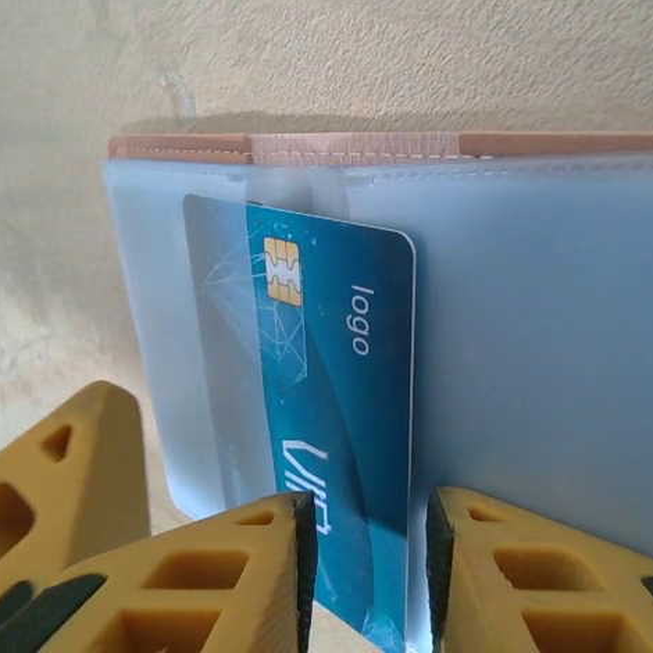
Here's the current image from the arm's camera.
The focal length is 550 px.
Question: Current distance from fingertips to the blue card at pixel (341, 403)?
Answer: 20 mm

